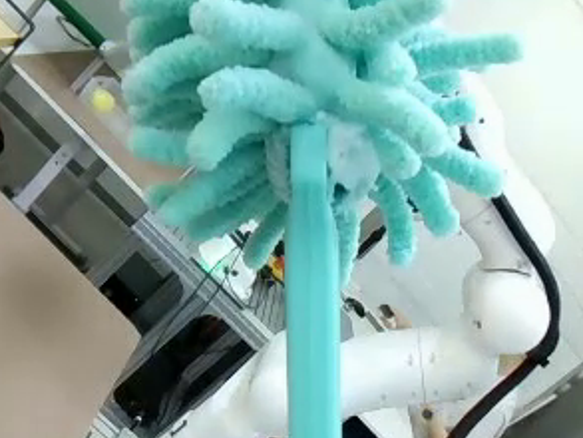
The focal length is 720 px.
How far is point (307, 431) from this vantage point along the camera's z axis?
4.67 inches

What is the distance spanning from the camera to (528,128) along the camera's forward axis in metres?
3.268

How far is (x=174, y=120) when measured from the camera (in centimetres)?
14.6

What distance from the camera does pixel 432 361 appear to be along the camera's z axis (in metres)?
0.851

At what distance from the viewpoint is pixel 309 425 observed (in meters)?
0.119

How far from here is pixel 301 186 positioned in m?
0.133

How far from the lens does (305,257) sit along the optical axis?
13.0 centimetres

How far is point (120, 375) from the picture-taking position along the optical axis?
1032mm

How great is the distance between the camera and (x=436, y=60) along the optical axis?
148 millimetres
